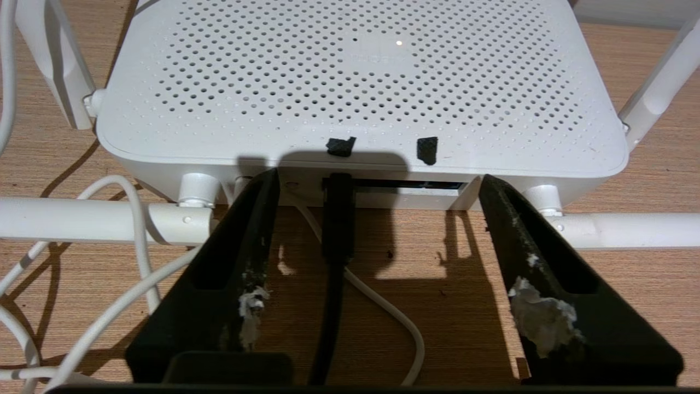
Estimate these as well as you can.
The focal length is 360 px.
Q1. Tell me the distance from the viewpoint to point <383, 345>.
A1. Approx. 13.4 cm.

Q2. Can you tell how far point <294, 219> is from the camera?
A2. Approx. 15.5 cm.

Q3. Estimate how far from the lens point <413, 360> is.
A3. Approx. 13.2 cm.

